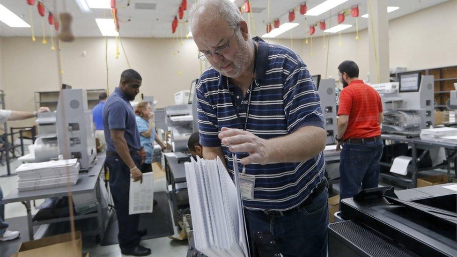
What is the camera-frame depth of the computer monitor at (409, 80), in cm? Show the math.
Edges: (398, 81), (420, 81)
Real span across the view ~ 27.3 cm
Apparent span = 420 - 398 = 22 px
Focal length ~ 290 px
Distance from the camera = focal length * real span / apparent span = 290 * 27.3 / 22 = 359.9 cm
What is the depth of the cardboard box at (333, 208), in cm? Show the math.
Edges: (333, 196), (333, 222)
Real span across the view ~ 24.8 cm
Apparent span = 222 - 196 = 26 px
Distance from the camera = focal length * real span / apparent span = 290 * 24.8 / 26 = 276.6 cm
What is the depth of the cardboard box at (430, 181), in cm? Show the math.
Edges: (416, 182), (448, 178)
Real span across the view ~ 34.7 cm
Apparent span = sqrt((448 - 416)**2 + (182 - 178)**2) = 32 px
Distance from the camera = focal length * real span / apparent span = 290 * 34.7 / 32 = 314.5 cm
